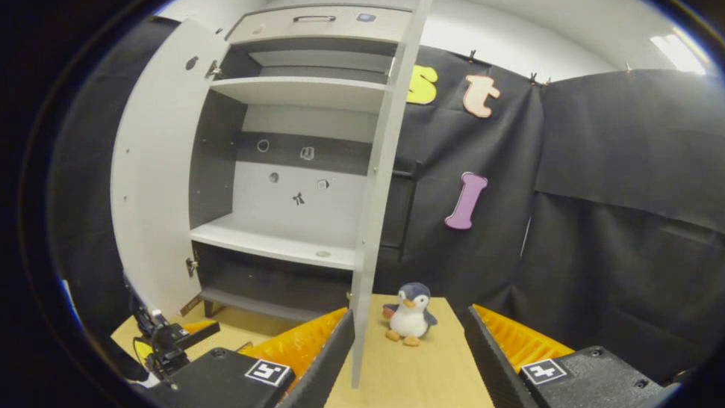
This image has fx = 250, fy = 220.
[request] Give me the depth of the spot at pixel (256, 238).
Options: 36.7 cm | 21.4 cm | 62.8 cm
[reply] 62.8 cm
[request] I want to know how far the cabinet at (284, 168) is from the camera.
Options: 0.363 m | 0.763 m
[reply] 0.763 m
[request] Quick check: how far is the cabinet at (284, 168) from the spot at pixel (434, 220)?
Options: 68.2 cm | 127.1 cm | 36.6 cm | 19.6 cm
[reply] 68.2 cm
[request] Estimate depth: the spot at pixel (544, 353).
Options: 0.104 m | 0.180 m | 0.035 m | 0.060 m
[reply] 0.060 m
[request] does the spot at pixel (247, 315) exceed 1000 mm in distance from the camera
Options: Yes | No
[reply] No
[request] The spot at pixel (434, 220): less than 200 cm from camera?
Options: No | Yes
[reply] Yes
